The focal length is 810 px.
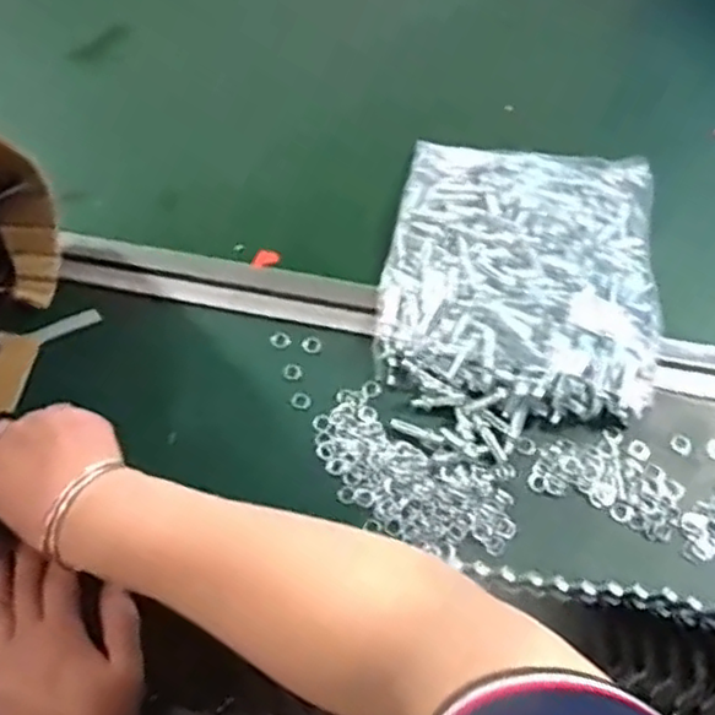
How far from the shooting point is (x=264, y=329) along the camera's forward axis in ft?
1.94

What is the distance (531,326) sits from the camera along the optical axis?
0.56 m

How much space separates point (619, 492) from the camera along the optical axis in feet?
1.76

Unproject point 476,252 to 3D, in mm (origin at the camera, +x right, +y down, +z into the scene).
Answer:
(87, -77, 590)

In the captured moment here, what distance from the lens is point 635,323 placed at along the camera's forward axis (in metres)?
0.57

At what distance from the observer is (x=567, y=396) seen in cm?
54.4

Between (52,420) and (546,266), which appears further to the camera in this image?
(546,266)

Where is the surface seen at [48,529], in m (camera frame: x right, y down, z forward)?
(-0.163, 0.091, 0.427)

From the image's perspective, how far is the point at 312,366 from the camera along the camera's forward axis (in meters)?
0.58

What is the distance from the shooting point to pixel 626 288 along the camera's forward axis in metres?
0.59

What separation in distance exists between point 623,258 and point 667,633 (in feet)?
0.89

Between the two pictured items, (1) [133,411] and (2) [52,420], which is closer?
(2) [52,420]

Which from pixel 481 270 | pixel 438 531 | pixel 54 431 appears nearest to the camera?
pixel 54 431

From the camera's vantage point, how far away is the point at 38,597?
1.552 feet

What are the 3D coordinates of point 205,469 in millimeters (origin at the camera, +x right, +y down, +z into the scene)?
(-104, 76, 552)

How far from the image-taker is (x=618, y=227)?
2.061ft

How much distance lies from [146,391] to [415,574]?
0.970ft

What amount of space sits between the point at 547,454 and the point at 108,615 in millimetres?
296

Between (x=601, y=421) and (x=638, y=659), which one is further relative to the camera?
(x=601, y=421)

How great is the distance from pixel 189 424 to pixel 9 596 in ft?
0.50

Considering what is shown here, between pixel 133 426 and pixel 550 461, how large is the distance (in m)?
0.29

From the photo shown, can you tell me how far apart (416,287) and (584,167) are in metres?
0.17

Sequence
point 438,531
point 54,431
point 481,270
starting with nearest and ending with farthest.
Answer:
point 54,431, point 438,531, point 481,270
